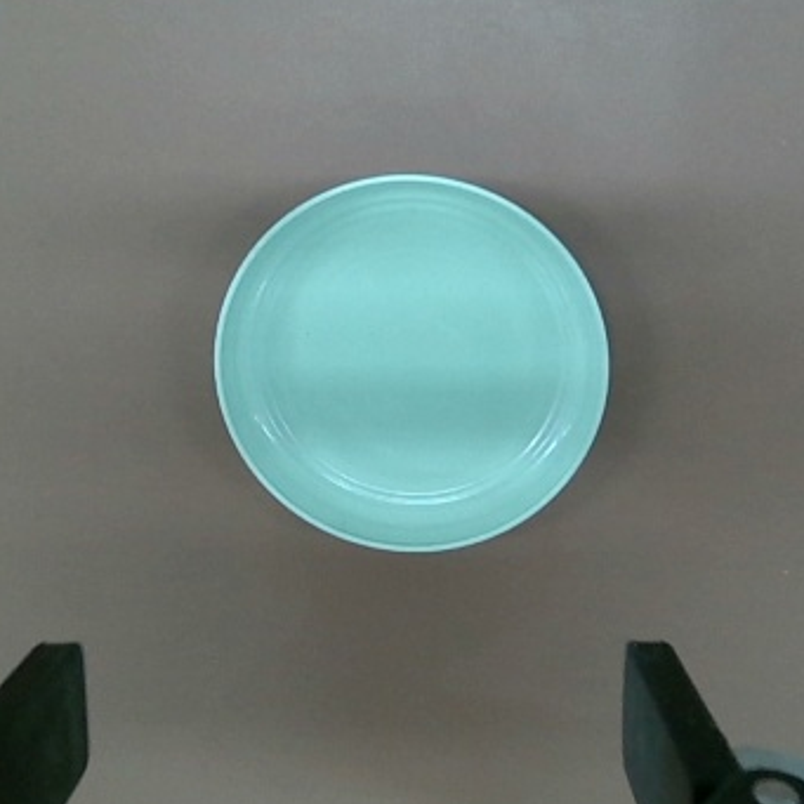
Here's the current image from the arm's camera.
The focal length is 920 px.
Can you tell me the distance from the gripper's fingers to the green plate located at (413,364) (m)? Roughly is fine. approx. 0.32 m
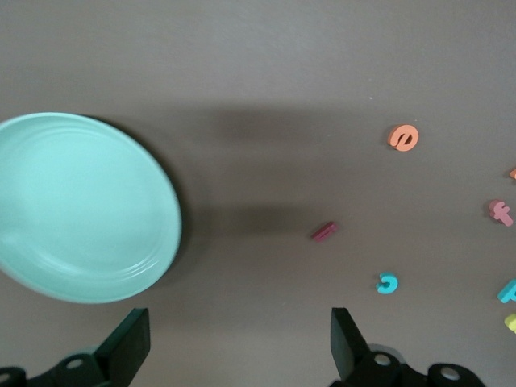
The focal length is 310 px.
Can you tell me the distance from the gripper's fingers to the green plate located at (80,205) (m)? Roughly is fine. approx. 0.23 m
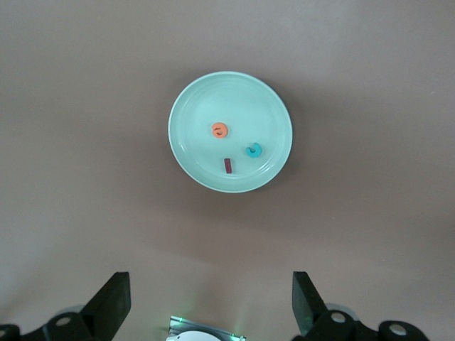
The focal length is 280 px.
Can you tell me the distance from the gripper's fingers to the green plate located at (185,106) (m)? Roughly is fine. approx. 0.33 m
